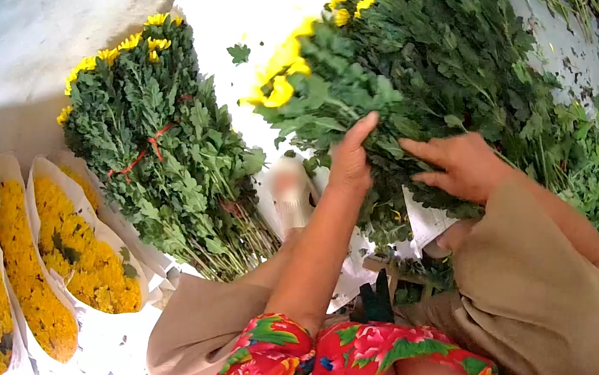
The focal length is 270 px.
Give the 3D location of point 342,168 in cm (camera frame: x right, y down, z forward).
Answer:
(5.9, -2.6, 36.4)

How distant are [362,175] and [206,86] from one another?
493 mm

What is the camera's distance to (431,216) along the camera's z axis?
46.1 cm

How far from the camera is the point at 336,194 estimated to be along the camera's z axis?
36.8 centimetres

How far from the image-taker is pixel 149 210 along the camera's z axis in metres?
0.60

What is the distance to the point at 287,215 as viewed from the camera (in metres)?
0.60

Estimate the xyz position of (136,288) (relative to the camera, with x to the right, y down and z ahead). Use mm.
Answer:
(-510, 289, 654)

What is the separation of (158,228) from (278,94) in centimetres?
53.2

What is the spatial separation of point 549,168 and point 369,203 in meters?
0.45

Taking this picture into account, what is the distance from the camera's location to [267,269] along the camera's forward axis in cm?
49.7

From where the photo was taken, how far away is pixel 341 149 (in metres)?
0.36

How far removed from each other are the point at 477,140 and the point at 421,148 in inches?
3.29

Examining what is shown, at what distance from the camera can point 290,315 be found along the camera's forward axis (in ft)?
1.15

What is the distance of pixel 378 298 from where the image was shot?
2.056 feet

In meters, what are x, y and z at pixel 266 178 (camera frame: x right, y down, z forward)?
(-0.082, -0.022, 0.645)

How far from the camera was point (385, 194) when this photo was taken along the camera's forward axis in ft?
1.87
